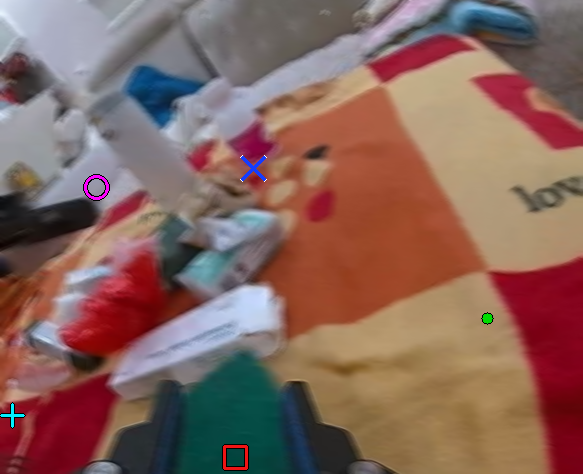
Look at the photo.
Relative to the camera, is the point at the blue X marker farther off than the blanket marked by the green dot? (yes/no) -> Yes
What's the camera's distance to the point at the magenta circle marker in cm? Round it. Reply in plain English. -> Estimated at 187 cm.
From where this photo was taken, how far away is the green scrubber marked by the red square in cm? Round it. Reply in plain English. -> Somewhere near 13 cm.
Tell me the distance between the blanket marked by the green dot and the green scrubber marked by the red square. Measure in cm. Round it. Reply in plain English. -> 11 cm
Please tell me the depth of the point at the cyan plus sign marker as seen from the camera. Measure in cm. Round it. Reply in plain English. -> Depth: 33 cm.
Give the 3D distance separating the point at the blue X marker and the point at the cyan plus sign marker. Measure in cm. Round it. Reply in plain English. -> It's about 39 cm.
